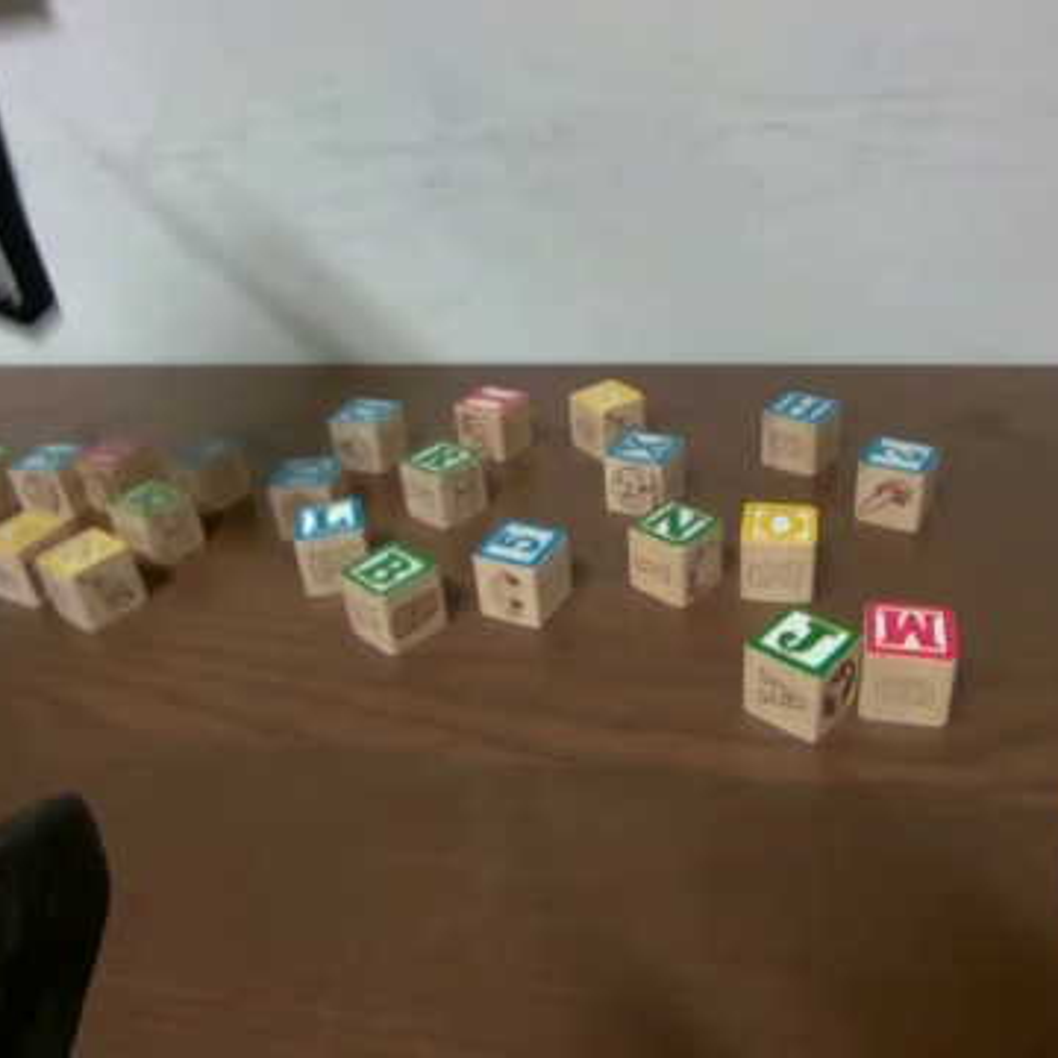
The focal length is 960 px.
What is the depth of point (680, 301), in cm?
60.1
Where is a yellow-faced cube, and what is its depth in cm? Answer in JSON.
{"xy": [783, 524], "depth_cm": 39.1}
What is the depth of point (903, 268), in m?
0.566
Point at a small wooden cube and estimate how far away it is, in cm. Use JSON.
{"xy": [800, 650], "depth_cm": 32.4}
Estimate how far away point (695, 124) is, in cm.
54.5
